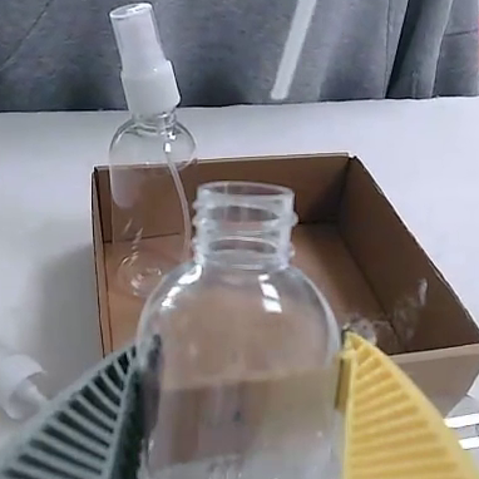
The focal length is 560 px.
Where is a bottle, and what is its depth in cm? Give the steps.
Location: (237, 339)
Edges: (137, 356), (336, 355)
Span in the image = sqrt((336 - 137)^2 + (356 - 355)^2) = 199 px
Actual span: about 4.2 cm
Depth = focal length * actual span / span in the image = 560 * 4.2 / 199 = 11.8 cm
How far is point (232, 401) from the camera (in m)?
0.109
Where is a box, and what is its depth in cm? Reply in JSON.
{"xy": [356, 248], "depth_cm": 42.3}
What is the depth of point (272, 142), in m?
0.564
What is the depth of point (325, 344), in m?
0.117
